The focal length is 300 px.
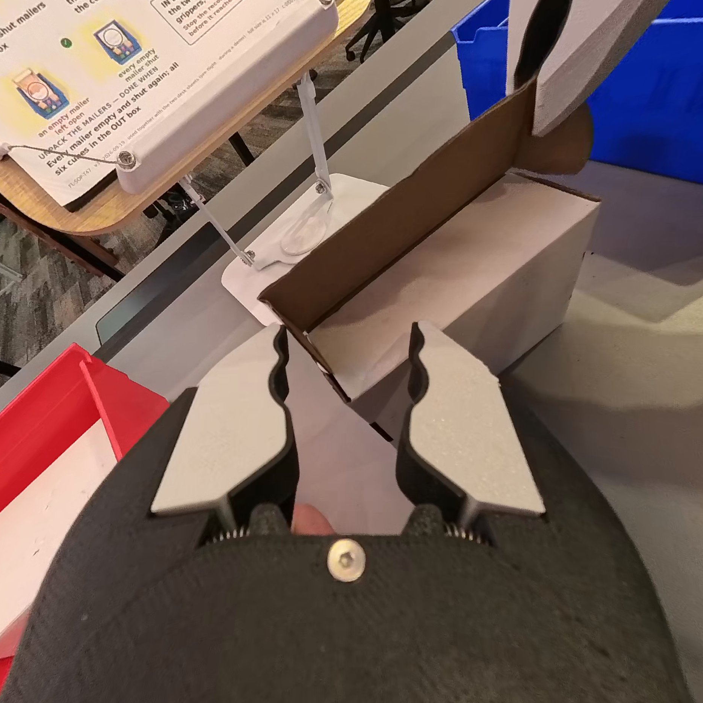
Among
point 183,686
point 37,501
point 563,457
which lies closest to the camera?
point 183,686

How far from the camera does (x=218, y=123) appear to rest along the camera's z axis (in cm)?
22.8

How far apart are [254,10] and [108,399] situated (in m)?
0.31

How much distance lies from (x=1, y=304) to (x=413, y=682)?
4.34m

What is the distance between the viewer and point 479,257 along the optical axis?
152 mm

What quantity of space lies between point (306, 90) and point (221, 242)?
10.23 inches

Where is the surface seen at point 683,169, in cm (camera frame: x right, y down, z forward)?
(25.7, -14.2, 23.7)

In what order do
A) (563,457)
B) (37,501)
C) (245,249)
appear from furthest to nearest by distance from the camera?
(245,249)
(37,501)
(563,457)

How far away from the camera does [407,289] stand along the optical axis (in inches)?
6.18

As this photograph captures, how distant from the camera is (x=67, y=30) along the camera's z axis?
0.20 metres

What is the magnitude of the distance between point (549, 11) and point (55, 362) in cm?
39.5

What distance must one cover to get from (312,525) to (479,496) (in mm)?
190

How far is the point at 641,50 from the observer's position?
0.20 m

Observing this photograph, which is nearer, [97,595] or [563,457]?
[97,595]

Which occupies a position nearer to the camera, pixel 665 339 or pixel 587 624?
pixel 587 624

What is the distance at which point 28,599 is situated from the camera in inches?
8.41

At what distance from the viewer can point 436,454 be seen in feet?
0.23

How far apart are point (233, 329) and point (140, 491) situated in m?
0.32

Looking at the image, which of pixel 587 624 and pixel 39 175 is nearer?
pixel 587 624

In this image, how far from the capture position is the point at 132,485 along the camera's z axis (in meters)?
0.06

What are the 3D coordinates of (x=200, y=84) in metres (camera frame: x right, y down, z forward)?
(-0.110, -0.195, 0.218)

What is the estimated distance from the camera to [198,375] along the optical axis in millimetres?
344

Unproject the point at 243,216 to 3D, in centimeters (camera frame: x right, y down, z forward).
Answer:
(-17.4, -21.7, 48.3)
